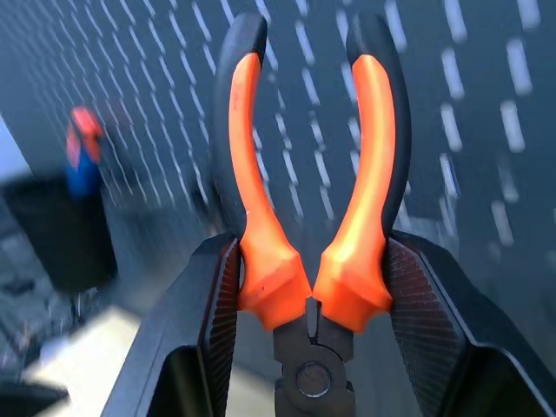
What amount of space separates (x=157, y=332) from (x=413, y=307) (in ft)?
0.178

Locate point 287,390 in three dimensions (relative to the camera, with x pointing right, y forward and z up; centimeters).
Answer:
(0.3, 8.2, -4.4)

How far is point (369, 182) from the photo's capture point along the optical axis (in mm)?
88

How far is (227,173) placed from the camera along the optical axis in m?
0.089

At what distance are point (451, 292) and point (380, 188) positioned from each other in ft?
0.100

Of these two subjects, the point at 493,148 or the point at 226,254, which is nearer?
the point at 226,254

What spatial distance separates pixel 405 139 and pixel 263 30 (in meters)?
0.050

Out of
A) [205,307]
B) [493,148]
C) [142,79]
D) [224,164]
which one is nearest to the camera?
[205,307]

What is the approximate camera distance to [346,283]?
0.265 ft

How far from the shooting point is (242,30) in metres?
0.094

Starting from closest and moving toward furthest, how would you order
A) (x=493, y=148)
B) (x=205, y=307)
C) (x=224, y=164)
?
(x=205, y=307) → (x=224, y=164) → (x=493, y=148)

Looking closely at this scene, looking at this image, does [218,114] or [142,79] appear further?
[142,79]

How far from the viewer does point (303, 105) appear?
0.561ft

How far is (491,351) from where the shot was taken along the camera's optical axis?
58 millimetres

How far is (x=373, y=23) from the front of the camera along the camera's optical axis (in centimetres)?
9.1

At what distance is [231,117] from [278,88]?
0.310 feet

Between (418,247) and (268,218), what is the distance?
0.037m

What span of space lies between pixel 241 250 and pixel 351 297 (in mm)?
29

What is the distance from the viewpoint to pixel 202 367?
61 millimetres

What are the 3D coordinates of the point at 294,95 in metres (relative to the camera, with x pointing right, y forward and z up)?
(0.009, 0.172, 0.057)

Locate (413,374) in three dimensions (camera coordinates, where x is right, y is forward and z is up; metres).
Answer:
(0.032, 0.078, -0.038)

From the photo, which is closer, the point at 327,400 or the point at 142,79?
the point at 327,400

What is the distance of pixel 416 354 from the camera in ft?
0.245
